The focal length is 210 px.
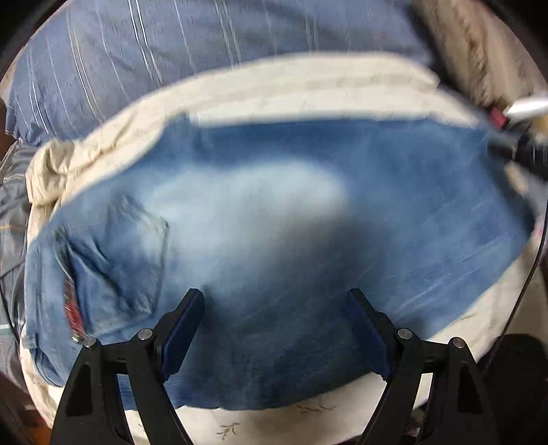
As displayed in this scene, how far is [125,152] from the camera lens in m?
0.232

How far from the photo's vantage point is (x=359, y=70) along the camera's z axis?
0.771ft

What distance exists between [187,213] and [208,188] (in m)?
0.025

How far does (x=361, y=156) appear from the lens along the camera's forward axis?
152 mm

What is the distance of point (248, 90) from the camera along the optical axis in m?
0.239

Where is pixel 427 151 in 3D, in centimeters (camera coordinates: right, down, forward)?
(13.9, -7.5, 14.1)

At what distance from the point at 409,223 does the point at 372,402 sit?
0.421 feet

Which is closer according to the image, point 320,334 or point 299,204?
point 320,334

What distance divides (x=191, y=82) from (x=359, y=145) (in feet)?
1.049

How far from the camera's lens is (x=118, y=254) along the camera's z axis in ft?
0.413

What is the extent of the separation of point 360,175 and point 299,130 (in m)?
0.070

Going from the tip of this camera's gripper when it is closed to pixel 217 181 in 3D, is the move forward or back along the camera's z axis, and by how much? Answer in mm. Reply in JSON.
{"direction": "forward", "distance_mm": 21}

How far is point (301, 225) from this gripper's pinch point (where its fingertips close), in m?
0.046

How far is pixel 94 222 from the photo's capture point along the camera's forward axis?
13.3 centimetres

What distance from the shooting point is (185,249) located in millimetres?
131

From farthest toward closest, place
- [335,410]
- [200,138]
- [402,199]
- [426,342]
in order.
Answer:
[200,138] > [402,199] > [335,410] > [426,342]

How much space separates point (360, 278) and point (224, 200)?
10.5 centimetres

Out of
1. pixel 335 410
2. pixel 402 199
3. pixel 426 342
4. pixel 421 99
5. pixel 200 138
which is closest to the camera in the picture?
pixel 426 342

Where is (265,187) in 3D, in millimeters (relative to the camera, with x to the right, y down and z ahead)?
(-5, -34, 149)

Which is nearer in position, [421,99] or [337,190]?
[337,190]

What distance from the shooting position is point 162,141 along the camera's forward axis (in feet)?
0.545

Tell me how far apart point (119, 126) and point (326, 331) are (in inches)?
16.59

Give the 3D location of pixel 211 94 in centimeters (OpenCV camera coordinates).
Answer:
(-8.9, -20.4, 24.7)

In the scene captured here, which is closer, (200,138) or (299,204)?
(299,204)

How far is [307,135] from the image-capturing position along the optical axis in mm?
168

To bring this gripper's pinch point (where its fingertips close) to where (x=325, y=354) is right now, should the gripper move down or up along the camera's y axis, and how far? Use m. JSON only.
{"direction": "down", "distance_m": 0.031}

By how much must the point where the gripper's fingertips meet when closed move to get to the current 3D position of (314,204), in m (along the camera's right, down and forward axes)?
(0.029, -0.056, 0.012)
